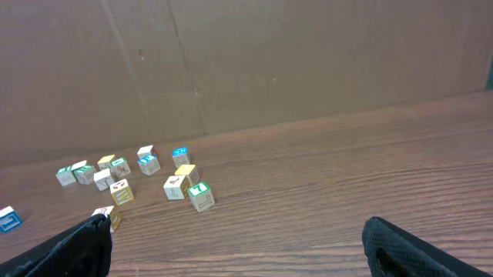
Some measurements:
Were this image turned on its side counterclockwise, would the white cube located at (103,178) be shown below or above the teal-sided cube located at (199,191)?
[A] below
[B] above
A
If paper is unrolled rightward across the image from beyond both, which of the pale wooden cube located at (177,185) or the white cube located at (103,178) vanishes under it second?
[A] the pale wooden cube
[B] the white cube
A
